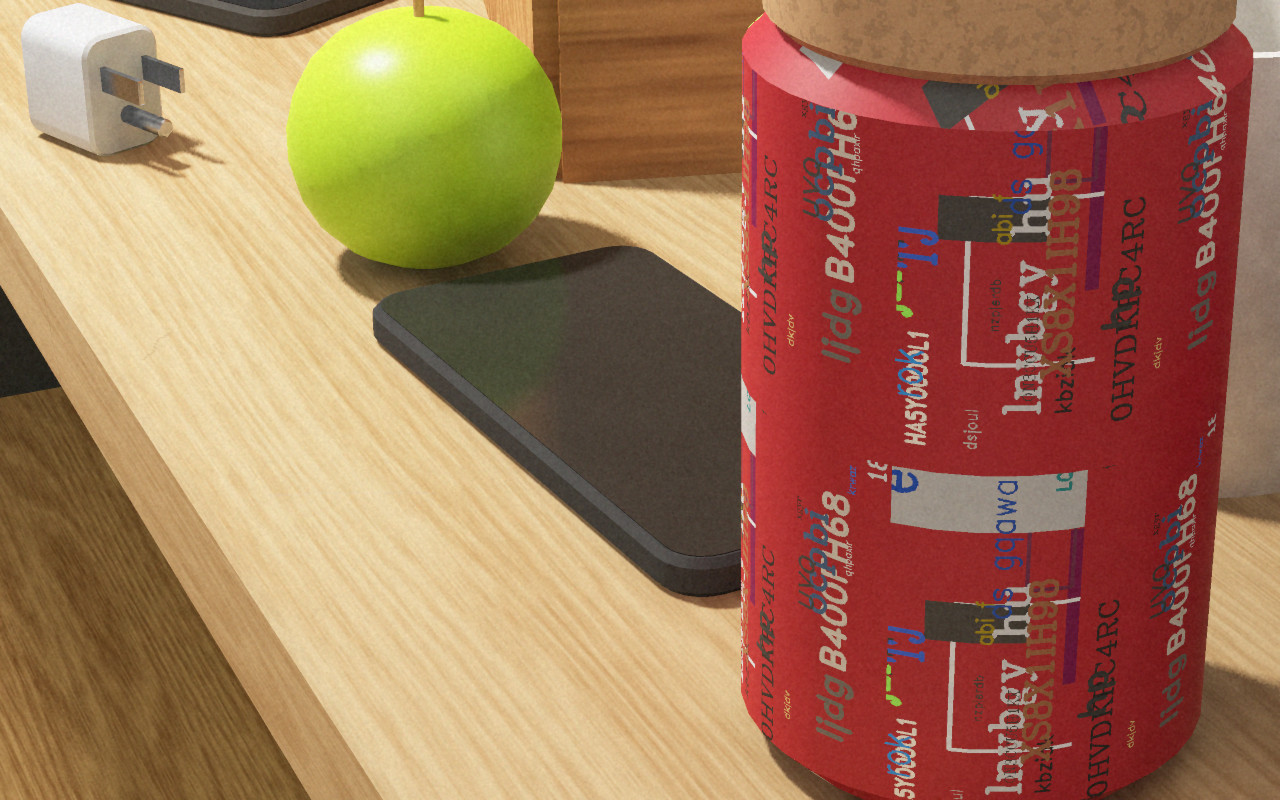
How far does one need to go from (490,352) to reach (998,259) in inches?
8.30

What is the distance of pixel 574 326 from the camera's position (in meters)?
0.613

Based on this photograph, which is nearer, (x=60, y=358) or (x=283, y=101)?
(x=60, y=358)

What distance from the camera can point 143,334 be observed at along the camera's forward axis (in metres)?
0.632

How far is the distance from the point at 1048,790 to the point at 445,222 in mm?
241

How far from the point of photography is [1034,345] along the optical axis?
41.2 centimetres

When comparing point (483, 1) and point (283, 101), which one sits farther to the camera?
point (483, 1)

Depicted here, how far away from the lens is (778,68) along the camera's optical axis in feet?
1.376

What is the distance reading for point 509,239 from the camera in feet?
2.150

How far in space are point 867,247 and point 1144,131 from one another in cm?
4.3

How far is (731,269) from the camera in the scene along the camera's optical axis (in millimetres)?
662

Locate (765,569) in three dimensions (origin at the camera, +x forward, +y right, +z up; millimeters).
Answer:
(454, 20, -27)

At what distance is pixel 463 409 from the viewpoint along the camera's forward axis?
0.588 meters

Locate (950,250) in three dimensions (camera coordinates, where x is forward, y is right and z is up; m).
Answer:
(0.408, 0.044, 0.021)

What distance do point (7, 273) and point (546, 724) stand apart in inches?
11.37

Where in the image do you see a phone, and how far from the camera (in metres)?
[599,396], 0.580 metres

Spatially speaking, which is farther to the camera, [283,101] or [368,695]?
[283,101]

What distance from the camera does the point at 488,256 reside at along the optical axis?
671 mm
